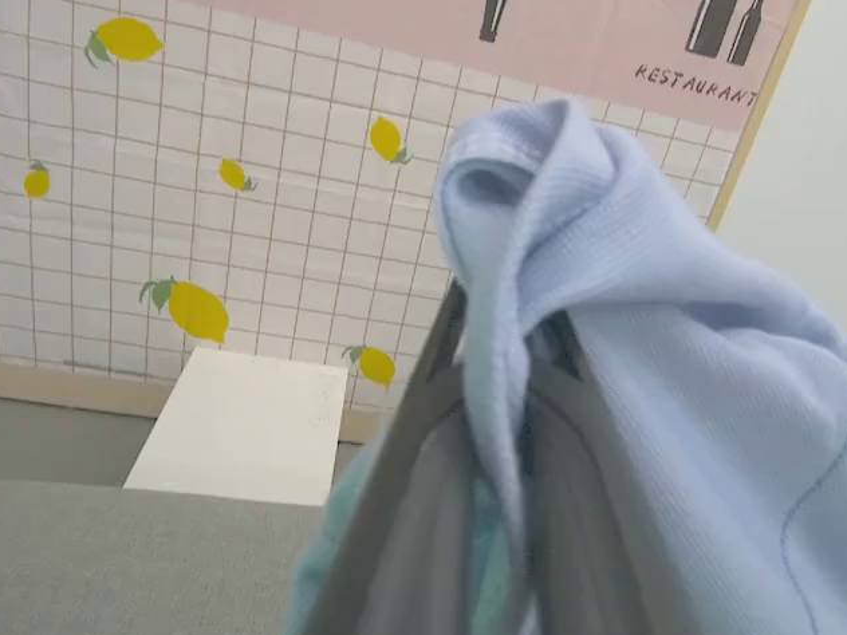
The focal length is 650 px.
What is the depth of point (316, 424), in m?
0.84
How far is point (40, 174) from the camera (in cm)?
78.8
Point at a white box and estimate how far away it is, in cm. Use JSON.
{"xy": [245, 425], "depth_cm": 81.1}
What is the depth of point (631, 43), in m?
0.81
